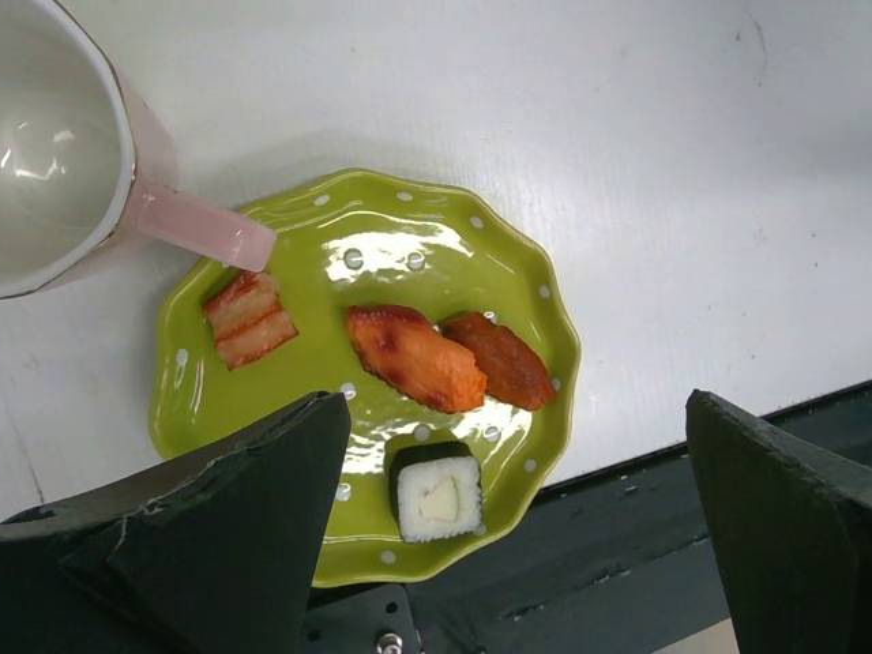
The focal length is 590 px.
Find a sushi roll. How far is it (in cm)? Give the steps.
Pixel: (433, 473)
Opposite edges: (432, 444), (440, 538)
Span in pixels = sqrt((440 - 432)**2 + (538 - 444)**2) = 94 px
Real span ~ 4.5 cm
Distance from the camera = focal length * real span / span in pixels = 590 * 4.5 / 94 = 28.2 cm
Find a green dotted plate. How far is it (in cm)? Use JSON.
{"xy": [390, 241], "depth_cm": 27.8}
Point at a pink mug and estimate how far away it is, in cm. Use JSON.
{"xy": [56, 173], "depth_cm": 22.8}
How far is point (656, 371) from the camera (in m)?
0.354
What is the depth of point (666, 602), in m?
0.382
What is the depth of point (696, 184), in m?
0.344
